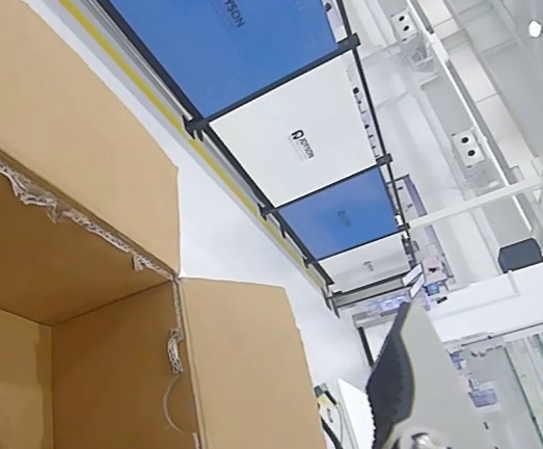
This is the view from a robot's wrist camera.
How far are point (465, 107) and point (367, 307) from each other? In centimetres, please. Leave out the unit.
267

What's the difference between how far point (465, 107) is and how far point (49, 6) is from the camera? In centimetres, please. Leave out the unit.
460

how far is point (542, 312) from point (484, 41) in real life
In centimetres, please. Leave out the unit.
347

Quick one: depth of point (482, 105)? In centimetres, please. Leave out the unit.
703

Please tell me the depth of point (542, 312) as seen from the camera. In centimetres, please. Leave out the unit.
548

